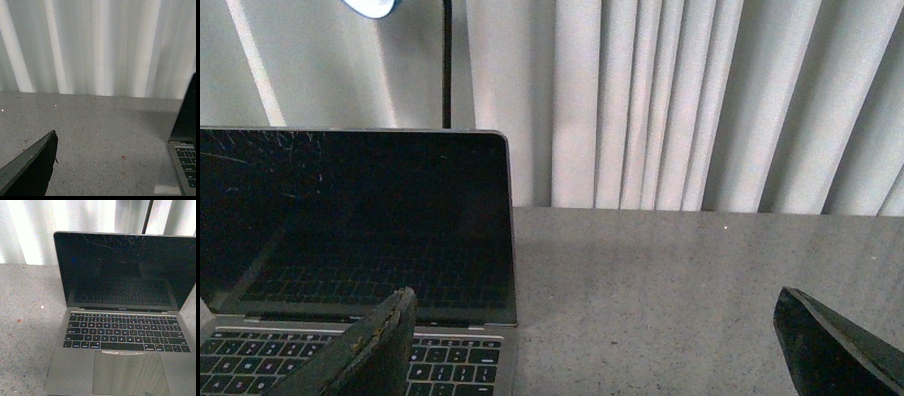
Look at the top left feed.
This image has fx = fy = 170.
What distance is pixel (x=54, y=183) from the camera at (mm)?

339 millimeters.

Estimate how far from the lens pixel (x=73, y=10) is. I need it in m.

0.51 meters.

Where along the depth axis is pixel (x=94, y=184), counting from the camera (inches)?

13 inches.

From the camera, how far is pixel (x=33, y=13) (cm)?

54 centimeters.

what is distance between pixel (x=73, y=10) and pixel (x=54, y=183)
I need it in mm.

468 millimeters.

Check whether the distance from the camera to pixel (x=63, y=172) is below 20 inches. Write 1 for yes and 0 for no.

1

